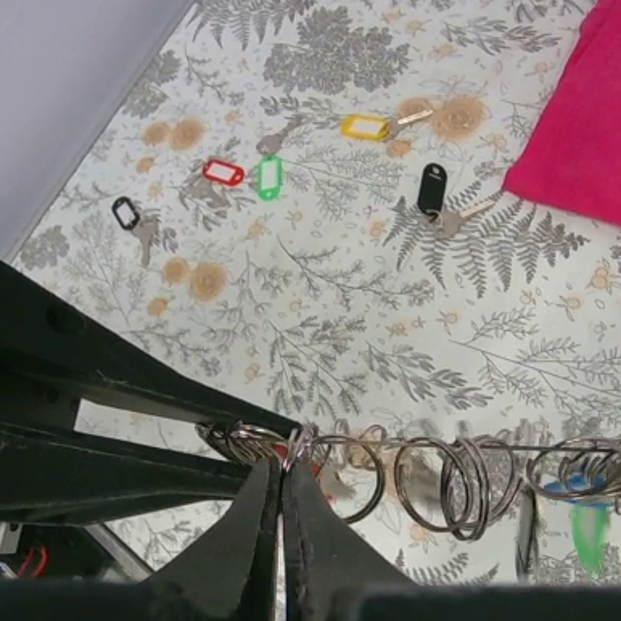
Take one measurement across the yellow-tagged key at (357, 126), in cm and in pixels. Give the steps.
Physical size ≈ 4.5 cm
Opposite edges: (341, 125), (388, 129)
Size in the image = √((388 − 341)² + (129 − 125)²) = 47 px
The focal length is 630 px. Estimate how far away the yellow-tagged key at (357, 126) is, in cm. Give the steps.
Distance = focal length × physical size ÷ size in the image = 630 × 4.5 ÷ 47 = 60.3 cm
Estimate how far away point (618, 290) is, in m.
0.452
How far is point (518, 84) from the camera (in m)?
0.531
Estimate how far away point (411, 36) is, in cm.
58.7
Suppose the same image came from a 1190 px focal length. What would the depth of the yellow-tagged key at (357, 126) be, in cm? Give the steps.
Distance = focal length × physical size ÷ size in the image = 1190 × 4.5 ÷ 47 = 113.9 cm
